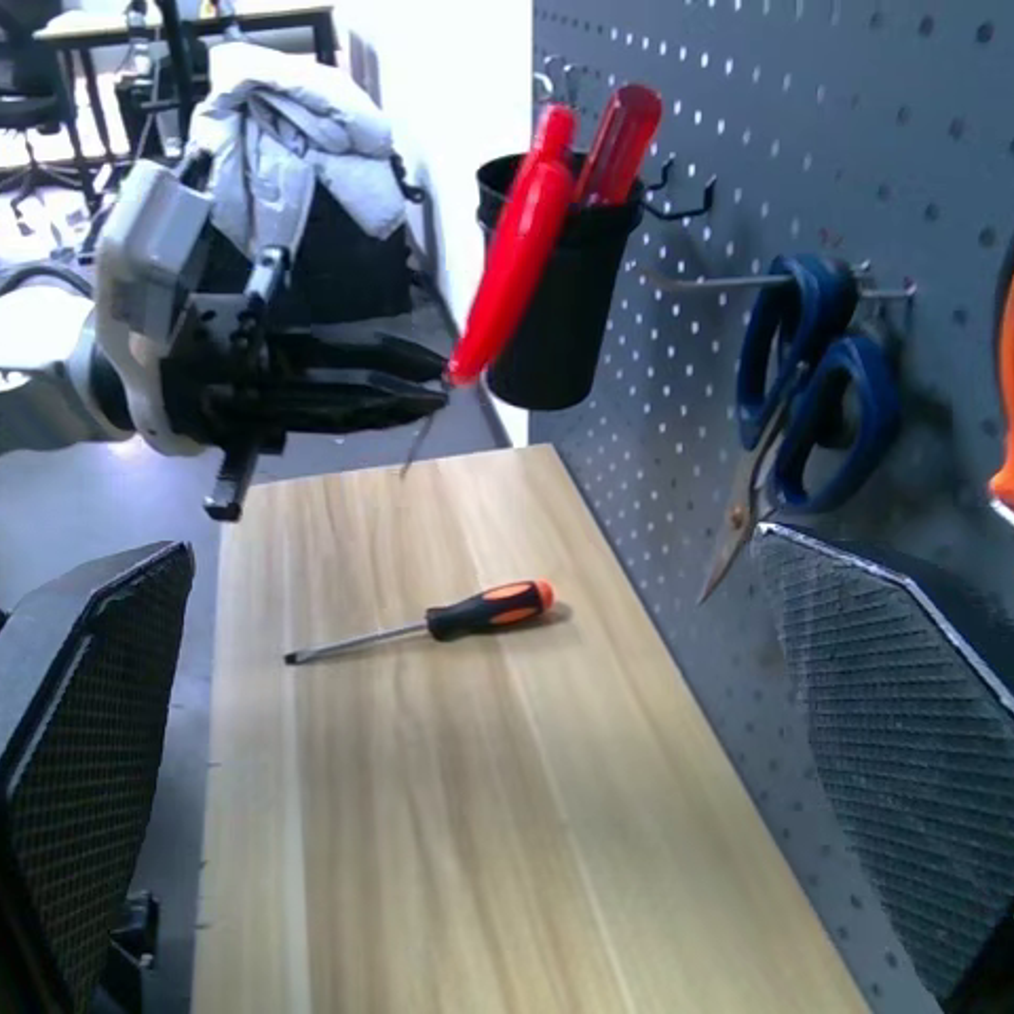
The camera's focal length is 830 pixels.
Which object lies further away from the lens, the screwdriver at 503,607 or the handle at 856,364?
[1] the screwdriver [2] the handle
[1] the screwdriver
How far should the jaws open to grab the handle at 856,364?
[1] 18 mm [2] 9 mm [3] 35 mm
[3] 35 mm
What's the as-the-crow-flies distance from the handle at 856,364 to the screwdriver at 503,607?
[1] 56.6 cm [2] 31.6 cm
[2] 31.6 cm
